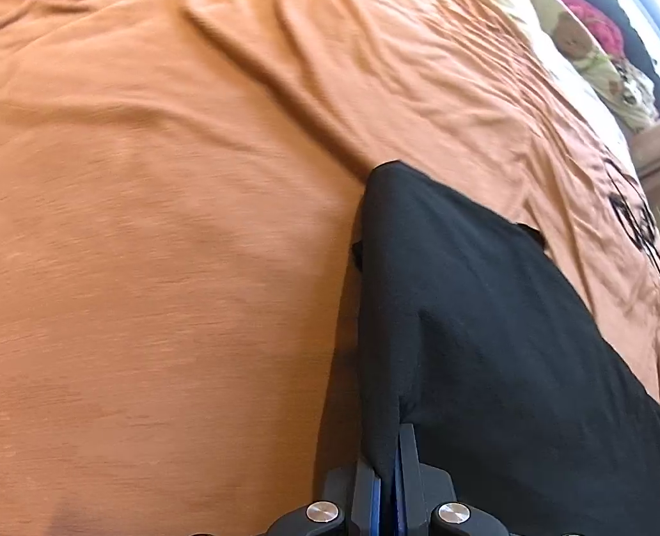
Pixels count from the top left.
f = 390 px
From the camera's point of view, is the orange bedspread @ (124,208) more than 8 centimeters away? (yes/no) Answer: yes
Tell me the distance from the camera to pixel (75,500). (Unit: centimetres) Answer: 9.2
So how far is pixel (637,210) from the orange bedspread @ (124,208), in centimetres? Answer: 91.1
Pixel (330,53) is it farther from camera than pixel (567,201)? (yes/no) Answer: no
